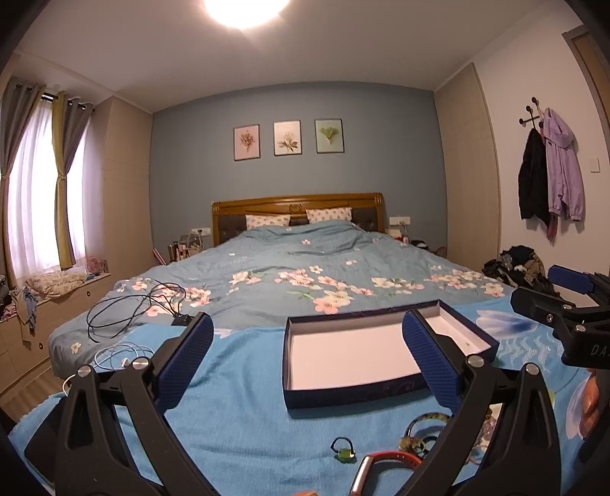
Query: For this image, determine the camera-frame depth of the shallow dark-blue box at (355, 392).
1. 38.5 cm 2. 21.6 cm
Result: 2
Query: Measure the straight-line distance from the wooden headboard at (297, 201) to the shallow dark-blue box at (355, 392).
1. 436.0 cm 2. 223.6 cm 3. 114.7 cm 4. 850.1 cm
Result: 2
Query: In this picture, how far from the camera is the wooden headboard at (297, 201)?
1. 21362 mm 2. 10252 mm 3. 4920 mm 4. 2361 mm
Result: 4
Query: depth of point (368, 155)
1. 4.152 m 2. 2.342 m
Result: 2
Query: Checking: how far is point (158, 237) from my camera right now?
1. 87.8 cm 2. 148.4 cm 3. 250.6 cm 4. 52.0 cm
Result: 3
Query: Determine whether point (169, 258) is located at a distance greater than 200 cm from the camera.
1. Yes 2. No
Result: 1
